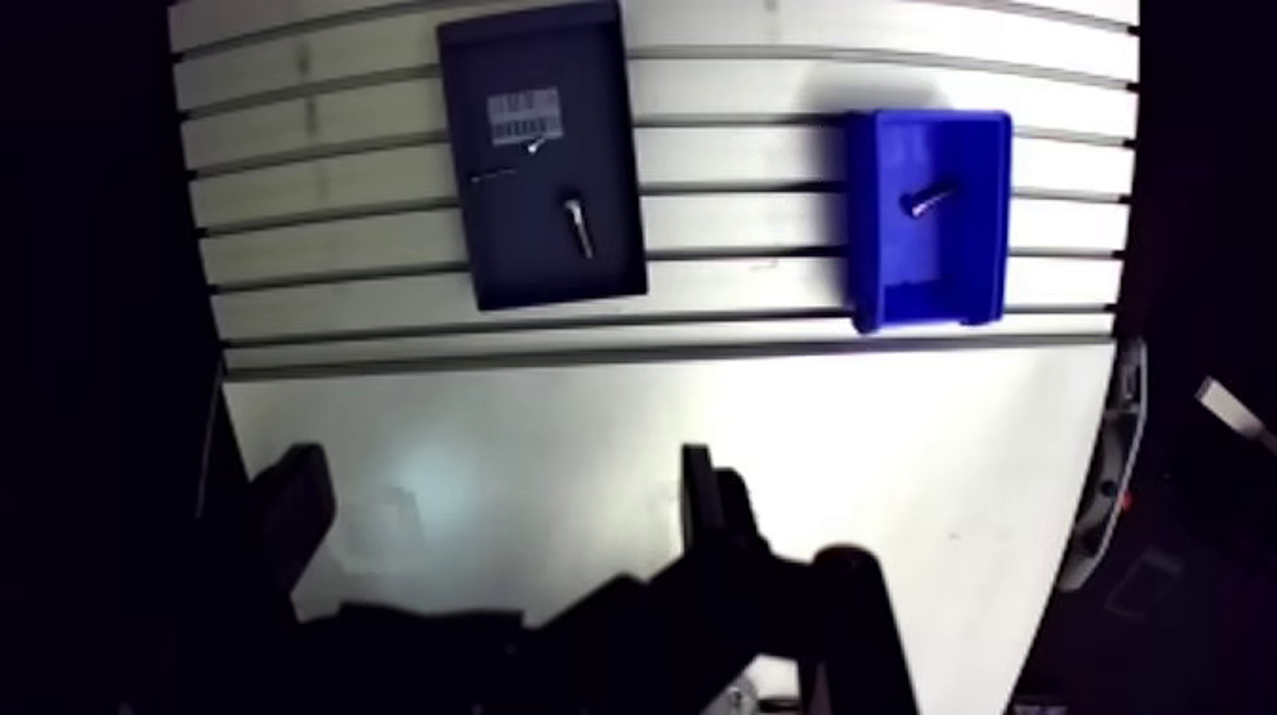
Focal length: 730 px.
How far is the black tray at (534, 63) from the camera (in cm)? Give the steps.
Physical size ≈ 12.6 cm
Opposite edges: (455, 165), (631, 146)
Size in the image = √((631 - 455)² + (165 - 146)²) = 177 px
Distance from the camera = focal length × physical size / size in the image = 730 × 12.6 / 177 = 52.0 cm
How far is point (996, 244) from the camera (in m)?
0.462
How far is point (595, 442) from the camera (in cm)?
58.6
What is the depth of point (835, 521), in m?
0.624
